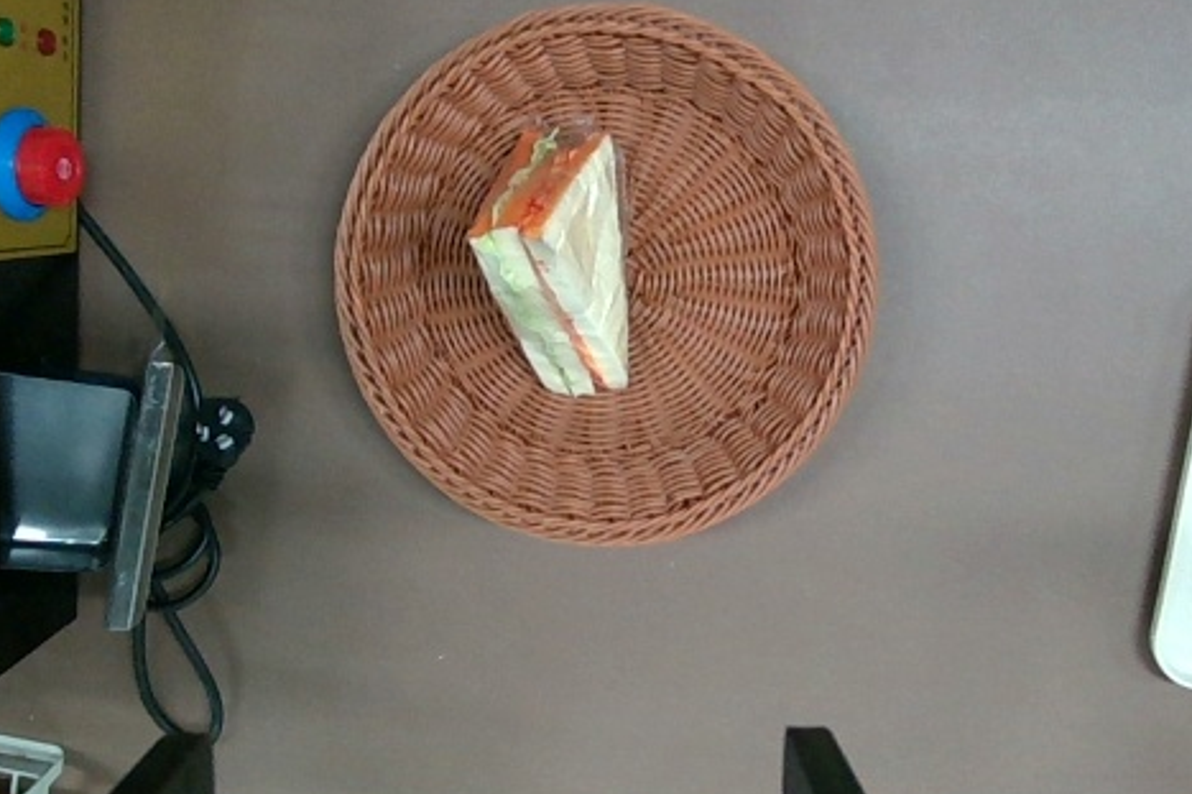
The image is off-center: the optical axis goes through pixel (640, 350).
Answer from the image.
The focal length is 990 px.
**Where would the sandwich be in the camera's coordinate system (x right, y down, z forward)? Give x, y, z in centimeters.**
(-4.3, -5.1, 44.4)

